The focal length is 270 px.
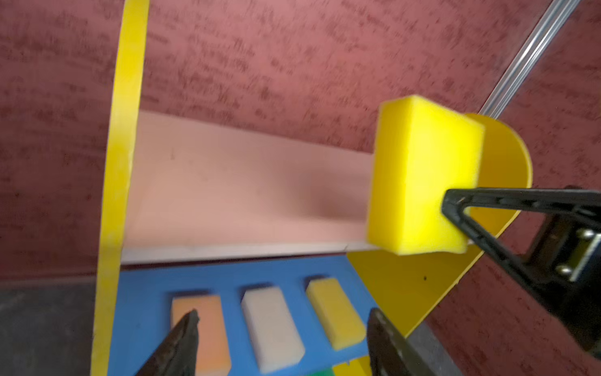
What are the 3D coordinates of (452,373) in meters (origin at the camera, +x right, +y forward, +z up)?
(0.379, 0.751, -0.433)

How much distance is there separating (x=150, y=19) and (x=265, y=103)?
21.5 centimetres

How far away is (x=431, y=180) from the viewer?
0.570 ft

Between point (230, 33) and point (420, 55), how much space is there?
40.1 centimetres

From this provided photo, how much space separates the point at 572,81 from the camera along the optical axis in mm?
660

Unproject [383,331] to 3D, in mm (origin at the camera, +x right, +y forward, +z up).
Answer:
(24, 85, -39)

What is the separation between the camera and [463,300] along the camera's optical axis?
0.83m

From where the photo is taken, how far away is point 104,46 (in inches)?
13.79

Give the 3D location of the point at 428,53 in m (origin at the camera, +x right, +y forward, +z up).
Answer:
(0.270, 0.586, 0.268)

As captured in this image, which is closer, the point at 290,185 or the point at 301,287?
the point at 290,185

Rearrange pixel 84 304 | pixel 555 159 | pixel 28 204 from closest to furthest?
pixel 28 204 → pixel 84 304 → pixel 555 159

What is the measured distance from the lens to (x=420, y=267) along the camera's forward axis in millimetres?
536

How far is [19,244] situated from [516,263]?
70.0 cm

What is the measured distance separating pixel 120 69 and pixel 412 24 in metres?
0.55

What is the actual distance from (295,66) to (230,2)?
144 mm

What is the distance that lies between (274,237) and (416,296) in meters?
0.42

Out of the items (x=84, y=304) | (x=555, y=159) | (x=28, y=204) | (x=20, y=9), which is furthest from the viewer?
(x=555, y=159)

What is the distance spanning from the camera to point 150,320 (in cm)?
39.9

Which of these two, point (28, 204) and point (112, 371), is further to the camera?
point (28, 204)

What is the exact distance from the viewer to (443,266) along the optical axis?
0.50m

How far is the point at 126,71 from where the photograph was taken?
132 mm

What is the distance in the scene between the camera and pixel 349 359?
0.49 metres

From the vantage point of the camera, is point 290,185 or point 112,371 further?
point 112,371
